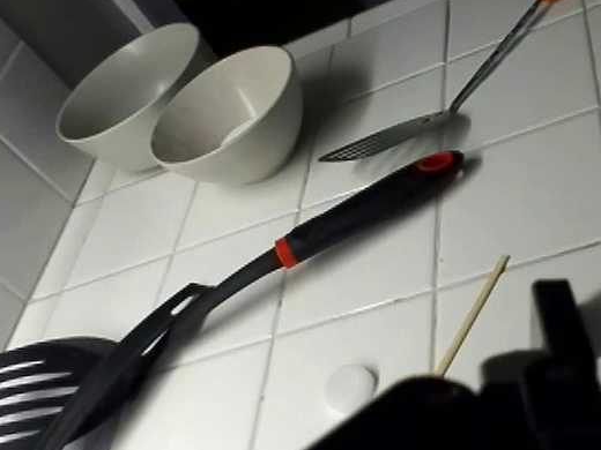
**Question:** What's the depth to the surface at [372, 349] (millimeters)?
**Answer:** 481 mm

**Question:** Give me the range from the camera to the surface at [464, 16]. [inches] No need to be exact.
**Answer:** 26 in

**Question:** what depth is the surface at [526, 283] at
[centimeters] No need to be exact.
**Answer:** 45 cm

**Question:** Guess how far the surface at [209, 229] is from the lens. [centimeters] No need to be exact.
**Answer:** 67 cm

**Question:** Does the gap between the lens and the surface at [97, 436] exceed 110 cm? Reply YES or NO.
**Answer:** NO

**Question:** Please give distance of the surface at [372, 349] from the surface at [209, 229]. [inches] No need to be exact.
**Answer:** 9 in

